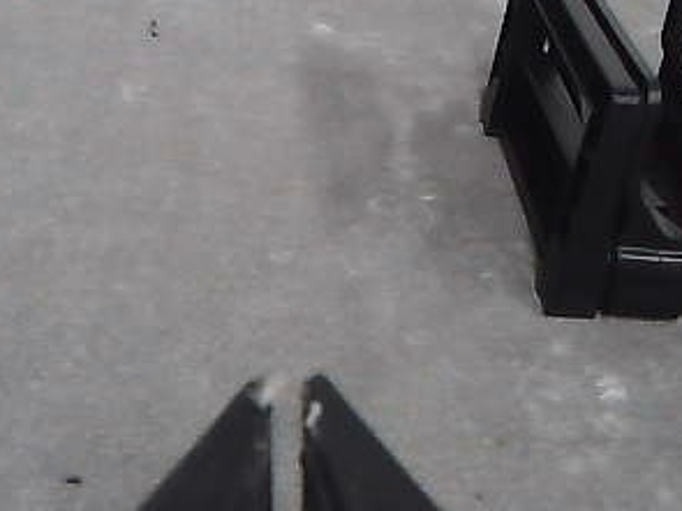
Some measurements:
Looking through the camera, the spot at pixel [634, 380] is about 31.4 centimeters away.
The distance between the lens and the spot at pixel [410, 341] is 31.4 centimeters.
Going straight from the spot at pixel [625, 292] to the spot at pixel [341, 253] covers 8.9 centimeters.
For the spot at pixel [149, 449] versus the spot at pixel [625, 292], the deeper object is the spot at pixel [625, 292].
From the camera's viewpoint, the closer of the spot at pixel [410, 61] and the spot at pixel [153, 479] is the spot at pixel [153, 479].
